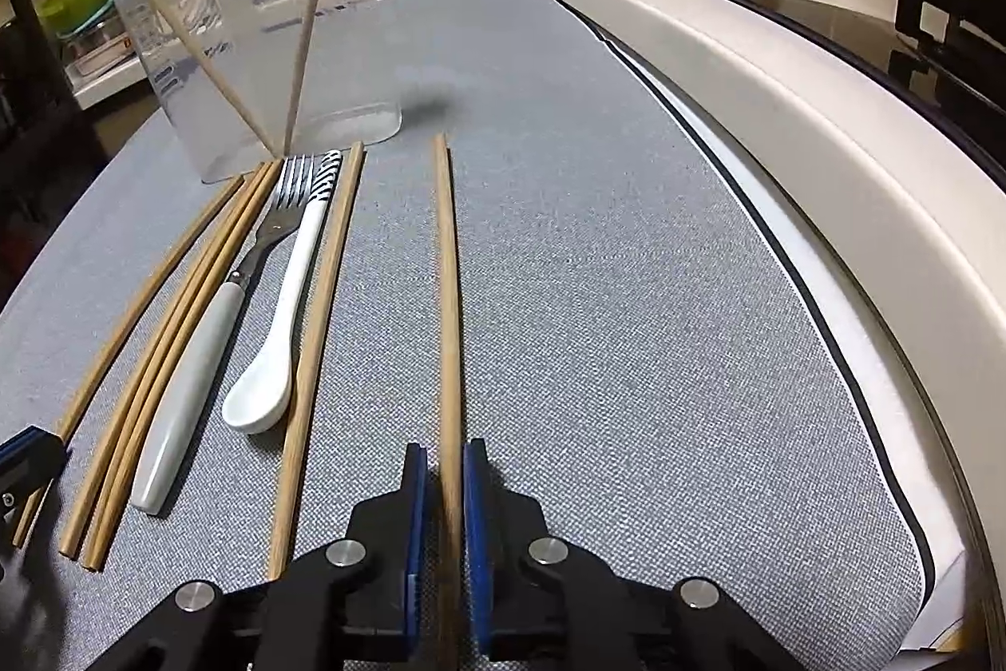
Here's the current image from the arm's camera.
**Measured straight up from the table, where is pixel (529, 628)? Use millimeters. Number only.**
42

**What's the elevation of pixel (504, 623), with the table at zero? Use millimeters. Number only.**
42

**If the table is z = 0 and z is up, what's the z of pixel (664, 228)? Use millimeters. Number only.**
0

